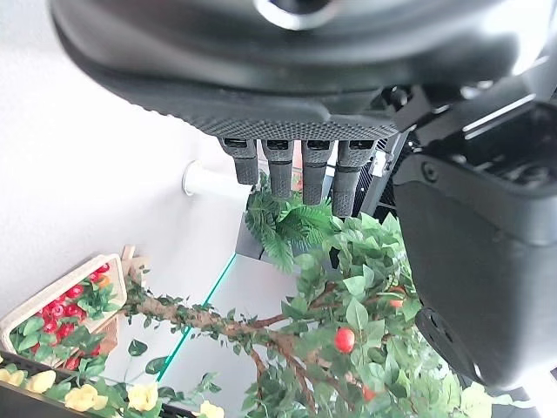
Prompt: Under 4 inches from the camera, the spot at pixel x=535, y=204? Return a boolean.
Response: true

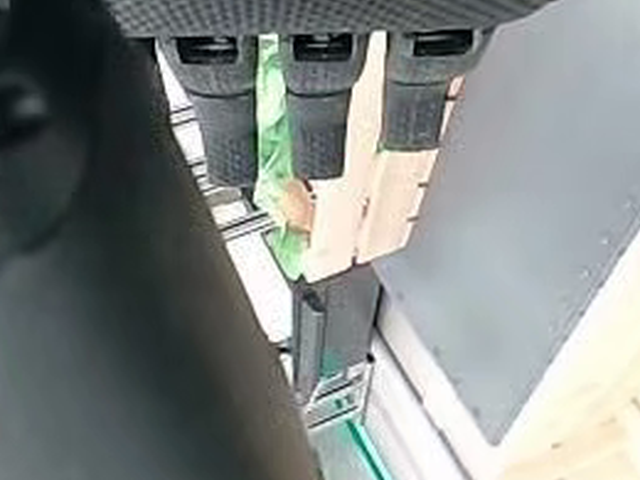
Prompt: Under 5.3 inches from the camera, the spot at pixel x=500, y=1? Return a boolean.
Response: true

